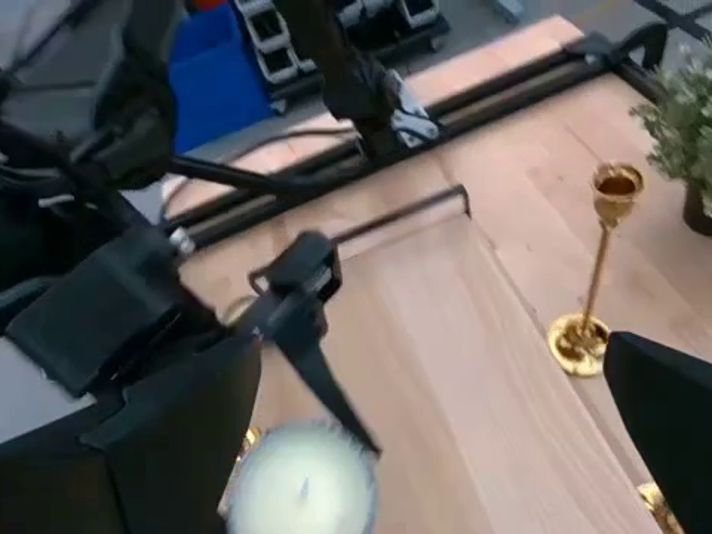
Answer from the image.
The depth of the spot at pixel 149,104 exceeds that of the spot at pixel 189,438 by 19.5 cm.
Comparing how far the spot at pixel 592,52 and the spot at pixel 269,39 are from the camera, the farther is the spot at pixel 269,39.
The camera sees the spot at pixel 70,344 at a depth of 17.0 cm.
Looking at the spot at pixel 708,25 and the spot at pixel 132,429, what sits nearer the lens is the spot at pixel 132,429.
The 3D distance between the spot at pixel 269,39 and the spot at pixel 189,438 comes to 234.7 cm.
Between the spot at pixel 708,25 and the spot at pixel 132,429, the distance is 268.7 cm.
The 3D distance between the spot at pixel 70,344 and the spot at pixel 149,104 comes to 15.7 cm.
